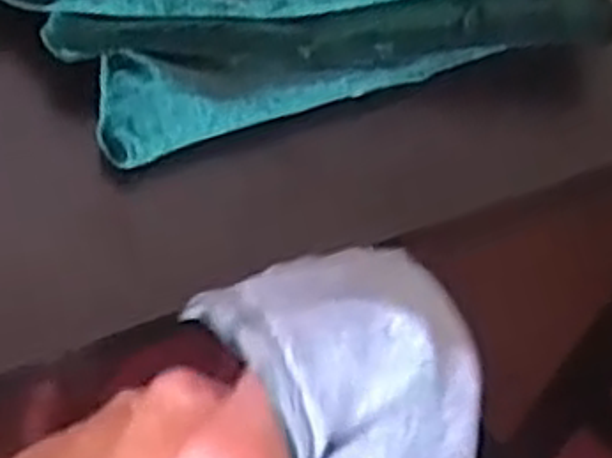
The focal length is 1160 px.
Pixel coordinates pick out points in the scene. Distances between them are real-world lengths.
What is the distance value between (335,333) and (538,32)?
7.23 inches

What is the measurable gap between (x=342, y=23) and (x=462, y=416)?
0.175m

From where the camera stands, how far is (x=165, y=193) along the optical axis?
357 mm

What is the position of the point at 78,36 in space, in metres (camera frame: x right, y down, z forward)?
(-0.070, -0.060, 0.358)

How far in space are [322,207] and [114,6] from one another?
90mm

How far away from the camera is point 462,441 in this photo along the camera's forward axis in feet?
0.771

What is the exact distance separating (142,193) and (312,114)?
0.060 meters

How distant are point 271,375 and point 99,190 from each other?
0.470 feet

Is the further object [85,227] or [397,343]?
[85,227]

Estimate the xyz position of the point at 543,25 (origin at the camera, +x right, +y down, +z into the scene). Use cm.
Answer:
(7.6, -6.5, 38.6)

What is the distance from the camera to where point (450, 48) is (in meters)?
0.382

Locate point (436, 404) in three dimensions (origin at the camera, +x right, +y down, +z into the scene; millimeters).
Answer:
(26, 36, 239)

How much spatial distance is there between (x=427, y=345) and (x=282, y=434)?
36 millimetres

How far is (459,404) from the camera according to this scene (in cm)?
24.0

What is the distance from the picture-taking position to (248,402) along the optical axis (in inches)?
9.14

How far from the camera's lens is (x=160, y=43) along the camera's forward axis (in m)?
0.362

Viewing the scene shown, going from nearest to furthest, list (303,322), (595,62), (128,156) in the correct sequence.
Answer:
1. (303,322)
2. (128,156)
3. (595,62)

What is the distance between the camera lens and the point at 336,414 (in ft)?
0.777

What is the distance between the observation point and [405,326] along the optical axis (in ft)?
0.794

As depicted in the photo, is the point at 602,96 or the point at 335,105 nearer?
the point at 335,105

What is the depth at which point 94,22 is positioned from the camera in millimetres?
358

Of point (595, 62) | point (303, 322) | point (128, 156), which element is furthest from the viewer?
point (595, 62)
